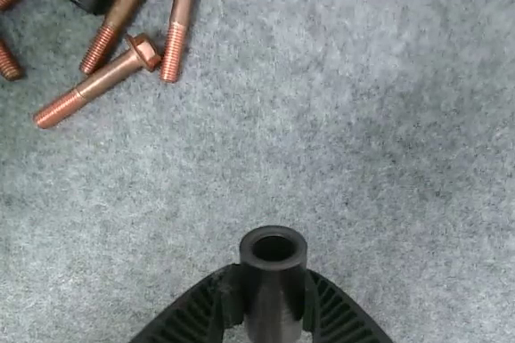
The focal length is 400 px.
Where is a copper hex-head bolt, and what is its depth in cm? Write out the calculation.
Position in the image: (141, 55)
Endpoints: (53, 101), (153, 45)
Size in pixels = sqrt((153 - 53)^2 + (101 - 45)^2) = 115 px
Physical size: about 6.1 cm
Distance from the camera = focal length * physical size / size in pixels = 400 * 6.1 / 115 = 21.2 cm
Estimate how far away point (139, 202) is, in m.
0.23
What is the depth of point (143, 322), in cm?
24.4
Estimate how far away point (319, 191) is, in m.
0.24
